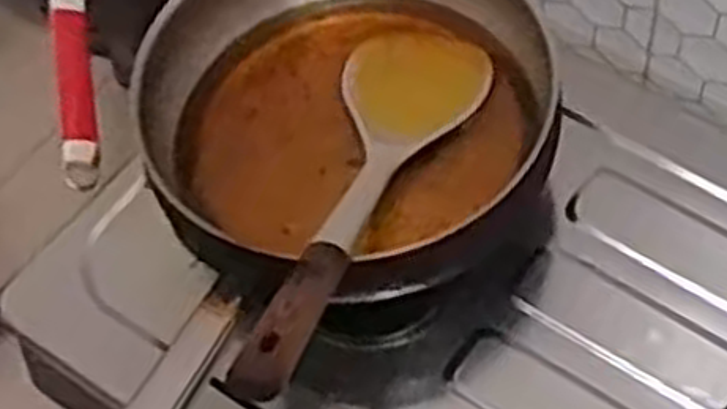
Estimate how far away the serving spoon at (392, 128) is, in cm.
61.9
